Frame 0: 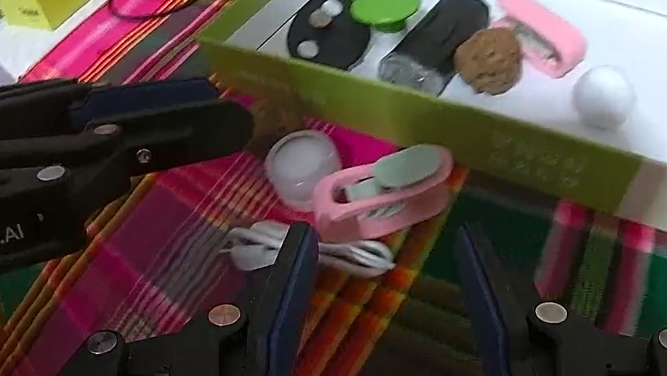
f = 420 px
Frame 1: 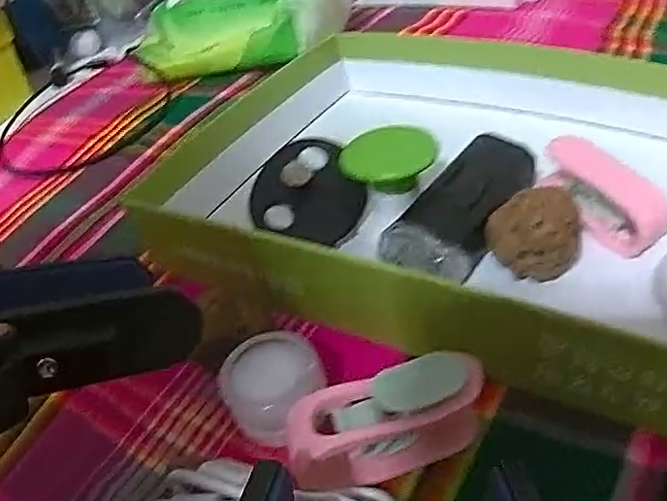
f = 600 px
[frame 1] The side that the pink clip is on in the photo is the right.
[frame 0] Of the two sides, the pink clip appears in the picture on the right.
